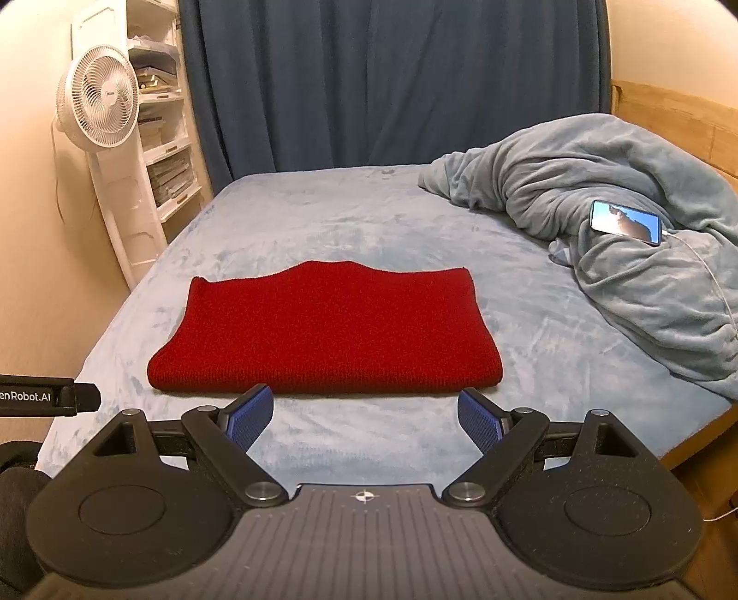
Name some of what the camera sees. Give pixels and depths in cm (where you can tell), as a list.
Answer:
- rumpled grey-blue blanket (623, 222): 52.8 cm
- white fan (99, 99)
- dark blue curtain (392, 79): 128.6 cm

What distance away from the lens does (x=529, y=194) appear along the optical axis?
76.7 centimetres

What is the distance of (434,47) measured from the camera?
46.32 inches

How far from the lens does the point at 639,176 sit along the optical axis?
57.5 cm

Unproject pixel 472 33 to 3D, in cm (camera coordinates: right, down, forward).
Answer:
(47.1, -122.5, 112.3)

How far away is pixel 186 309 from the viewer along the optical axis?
0.57 m

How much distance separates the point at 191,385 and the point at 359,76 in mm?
1445

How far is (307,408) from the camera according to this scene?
1.422 feet

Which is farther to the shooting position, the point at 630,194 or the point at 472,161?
the point at 472,161

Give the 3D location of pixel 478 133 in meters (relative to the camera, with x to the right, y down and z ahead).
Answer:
(0.523, -0.821, 1.410)

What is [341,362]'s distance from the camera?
1.493 feet

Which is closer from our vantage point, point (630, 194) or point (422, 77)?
point (630, 194)

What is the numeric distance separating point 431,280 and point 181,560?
0.60 meters

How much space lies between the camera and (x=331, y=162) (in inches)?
59.05

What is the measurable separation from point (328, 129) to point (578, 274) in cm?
122.9

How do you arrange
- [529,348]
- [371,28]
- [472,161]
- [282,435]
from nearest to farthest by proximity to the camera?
[282,435] < [529,348] < [472,161] < [371,28]

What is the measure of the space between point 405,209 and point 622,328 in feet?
2.38

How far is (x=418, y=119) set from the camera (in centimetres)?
138.5
